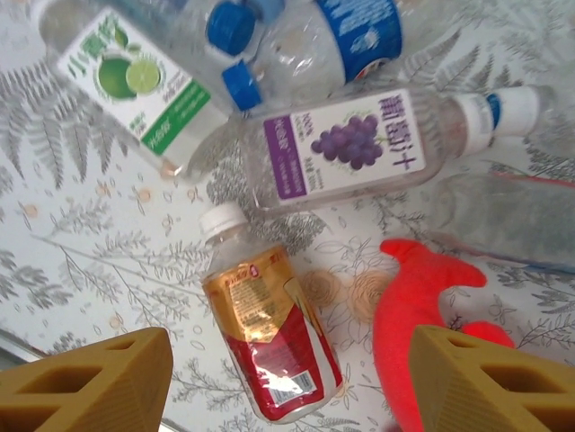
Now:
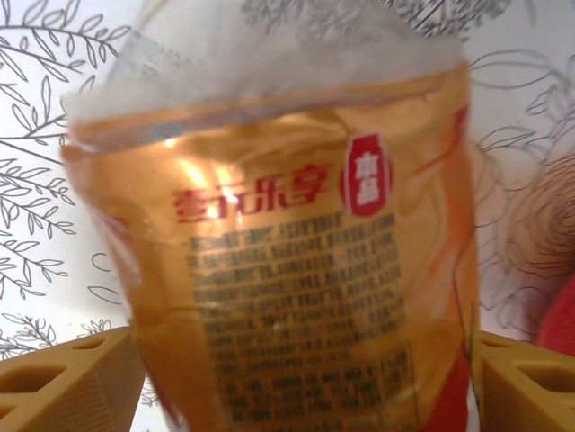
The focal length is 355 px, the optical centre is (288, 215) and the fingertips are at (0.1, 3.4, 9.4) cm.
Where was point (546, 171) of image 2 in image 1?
[357, 279]
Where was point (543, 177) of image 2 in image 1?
[357, 281]
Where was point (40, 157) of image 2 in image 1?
[181, 290]
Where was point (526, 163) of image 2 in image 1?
[348, 276]
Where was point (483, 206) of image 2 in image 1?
[338, 294]
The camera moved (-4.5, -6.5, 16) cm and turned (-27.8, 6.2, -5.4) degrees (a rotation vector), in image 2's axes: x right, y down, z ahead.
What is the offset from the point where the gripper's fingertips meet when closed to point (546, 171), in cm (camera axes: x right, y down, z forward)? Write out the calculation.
Same point in image 1: (357, 279)
Lens distortion: small
Corrected for the turn = (357, 279) rotated by (27.8, -6.2, 5.4) degrees = (320, 108)
Shift in x = 320 - 546 = -226 px
Pixels from centre = 320 - 288 = 32 px
Depth = (focal length × move right - pixels from centre × move ahead) / shift = (355 × (-4.5) - 32 × 16) / (-226) = (-1597.5 - 512) / (-226) = -2109.5 / (-226) = 9.3 cm
Right of the camera = (x - centre x) × depth / focal length = (546 - 288) × 9.3 / 355 = 6.8 cm
Down from the camera = (y - centre y) × depth / focal length = (171 - 215) × 9.3 / 355 = -1.2 cm
Offset = (right, down, depth) - fingertips = (6.8, -1.2, 9.3) - (0.1, 3.4, 9.4) = (6.7, -4.6, -0.1) cm
Would the fingertips close on that exact spot? no
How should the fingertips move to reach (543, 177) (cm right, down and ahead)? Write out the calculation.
Same point in image 1: (357, 281)
Lens distortion: small
Corrected for the turn = (357, 281) rotated by (27.8, -6.2, 5.4) degrees = (320, 110)
Shift in x = 320 - 543 = -223 px
Pixels from centre = 320 - 288 = 32 px
Depth = (focal length × move right - pixels from centre × move ahead) / shift = (355 × (-4.5) - 32 × 16) / (-223) = (-1597.5 - 512) / (-223) = -2109.5 / (-223) = 9.5 cm
Right of the camera = (x - centre x) × depth / focal length = (543 - 288) × 9.5 / 355 = 6.8 cm
Down from the camera = (y - centre y) × depth / focal length = (177 - 215) × 9.5 / 355 = -1.0 cm
Offset = (right, down, depth) - fingertips = (6.8, -1.0, 9.5) - (0.1, 3.4, 9.4) = (6.7, -4.4, 0.1) cm
Would the fingertips close on that exact spot? no
